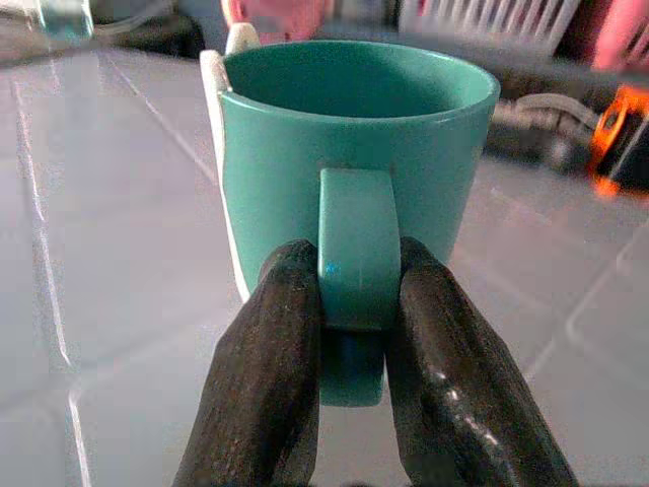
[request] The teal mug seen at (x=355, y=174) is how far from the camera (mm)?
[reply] The camera is 88 millimetres from the teal mug seen at (x=355, y=174).
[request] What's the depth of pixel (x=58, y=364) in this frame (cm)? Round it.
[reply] 16 centimetres from the camera.
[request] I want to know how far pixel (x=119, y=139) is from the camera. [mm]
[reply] Somewhere near 340 millimetres.
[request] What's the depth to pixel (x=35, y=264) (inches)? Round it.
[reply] Looks like 8 inches.
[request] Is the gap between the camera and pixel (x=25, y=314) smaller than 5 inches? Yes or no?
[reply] no
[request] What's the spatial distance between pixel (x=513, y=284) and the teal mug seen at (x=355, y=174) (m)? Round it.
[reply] Close to 0.19 metres.
